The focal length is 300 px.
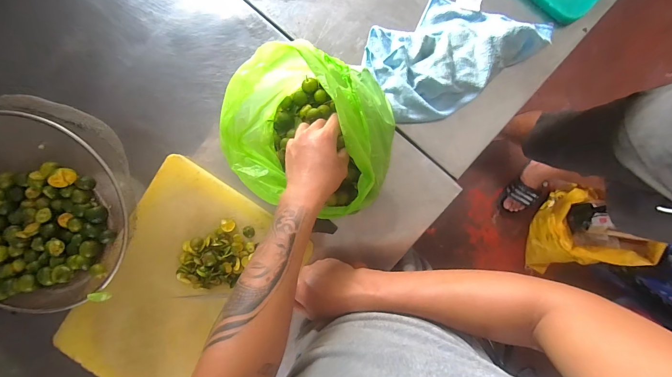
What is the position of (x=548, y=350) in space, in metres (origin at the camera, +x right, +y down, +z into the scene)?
(0.207, 0.158, 0.295)

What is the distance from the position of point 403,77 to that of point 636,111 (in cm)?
46.5

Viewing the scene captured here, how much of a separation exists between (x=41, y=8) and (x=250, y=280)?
2.207ft

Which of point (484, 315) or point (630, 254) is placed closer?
point (484, 315)

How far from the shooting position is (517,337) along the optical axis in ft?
1.10

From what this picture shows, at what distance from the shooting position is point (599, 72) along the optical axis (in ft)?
4.19

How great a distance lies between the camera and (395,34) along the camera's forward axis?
0.52m

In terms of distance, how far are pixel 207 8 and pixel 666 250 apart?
139.8cm

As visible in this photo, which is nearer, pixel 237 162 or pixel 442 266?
pixel 237 162

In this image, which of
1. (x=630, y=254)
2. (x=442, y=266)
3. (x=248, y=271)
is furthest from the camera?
(x=442, y=266)

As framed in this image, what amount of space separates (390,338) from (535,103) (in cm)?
138.2

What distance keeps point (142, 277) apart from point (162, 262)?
37mm

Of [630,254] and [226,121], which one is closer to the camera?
[226,121]

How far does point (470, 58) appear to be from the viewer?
502 millimetres

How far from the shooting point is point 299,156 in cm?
40.5

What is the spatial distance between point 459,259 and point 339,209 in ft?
3.41

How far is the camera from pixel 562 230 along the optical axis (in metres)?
1.03

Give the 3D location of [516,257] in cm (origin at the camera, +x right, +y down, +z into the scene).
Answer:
(77.3, 29.7, 129.5)

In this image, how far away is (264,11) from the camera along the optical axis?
528 millimetres

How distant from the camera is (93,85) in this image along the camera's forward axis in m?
0.54

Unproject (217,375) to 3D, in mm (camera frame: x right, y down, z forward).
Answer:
(-105, 167, 271)

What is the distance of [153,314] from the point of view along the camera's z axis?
52.3 cm

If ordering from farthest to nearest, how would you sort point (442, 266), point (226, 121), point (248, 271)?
point (442, 266)
point (226, 121)
point (248, 271)
